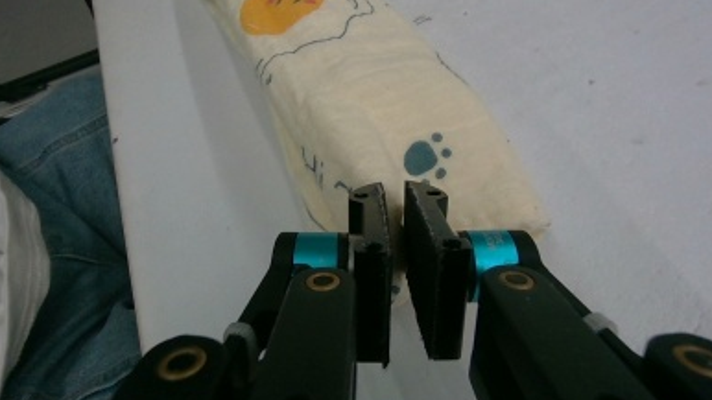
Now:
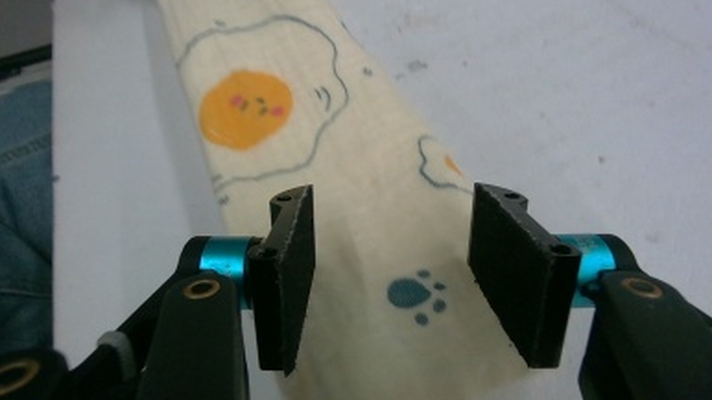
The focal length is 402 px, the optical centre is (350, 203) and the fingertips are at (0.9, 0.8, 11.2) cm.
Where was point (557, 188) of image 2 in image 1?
[551, 108]
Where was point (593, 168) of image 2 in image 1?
[583, 89]
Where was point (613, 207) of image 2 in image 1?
[601, 120]
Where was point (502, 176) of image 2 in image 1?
[503, 102]
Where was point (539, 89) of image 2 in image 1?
[533, 28]
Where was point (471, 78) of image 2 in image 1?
[471, 25]
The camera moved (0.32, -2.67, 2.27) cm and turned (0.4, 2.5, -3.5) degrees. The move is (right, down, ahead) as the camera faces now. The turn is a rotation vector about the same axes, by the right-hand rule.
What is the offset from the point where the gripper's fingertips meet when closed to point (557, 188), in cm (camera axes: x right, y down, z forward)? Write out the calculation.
In image 1: (551, 108)
Lens distortion: small
With the camera's turn undone = (551, 108) rotated by (-0.4, -2.5, 3.5) degrees = (534, 125)
Shift in y = 125 − 188 = -63 px
Pixels from centre = 125 − 203 = -78 px
Depth = (focal length × move down − pixels from centre × move ahead) ÷ shift = (402 × (-2.67) − (-78) × 2.27) ÷ (-63) = (-1073.34 − (-177.06)) ÷ (-63) = -896.28 ÷ (-63) = 14.2 cm
Right of the camera = (x − centre x) × depth ÷ focal length = (557 − 350) × 14.2 ÷ 402 = 7.3 cm
Down from the camera = (y − centre y) × depth ÷ focal length = (188 − 203) × 14.2 ÷ 402 = -0.5 cm
From the fingertips = (right, down, depth) − fingertips = (7.3, -0.5, 14.2) − (0.9, 0.8, 11.2) = (6.4, -1.3, 3.0) cm
Would closing now pinch that exact spot? no
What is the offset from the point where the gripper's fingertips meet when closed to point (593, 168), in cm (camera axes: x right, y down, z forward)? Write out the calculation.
In image 1: (583, 89)
Lens distortion: small
With the camera's turn undone = (583, 89) rotated by (-0.4, -2.5, 3.5) degrees = (566, 108)
Shift in y = 108 − 168 = -60 px
Pixels from centre = 108 − 203 = -95 px
Depth = (focal length × move down − pixels from centre × move ahead) ÷ shift = (402 × (-2.67) − (-95) × 2.27) ÷ (-60) = (-1073.34 − (-215.65)) ÷ (-60) = -857.69 ÷ (-60) = 14.3 cm
Right of the camera = (x − centre x) × depth ÷ focal length = (593 − 350) × 14.3 ÷ 402 = 8.6 cm
Down from the camera = (y − centre y) × depth ÷ focal length = (168 − 203) × 14.3 ÷ 402 = -1.2 cm
From the fingertips = (right, down, depth) − fingertips = (8.6, -1.2, 14.3) − (0.9, 0.8, 11.2) = (7.7, -2.0, 3.1) cm
Would closing now pinch that exact spot? no
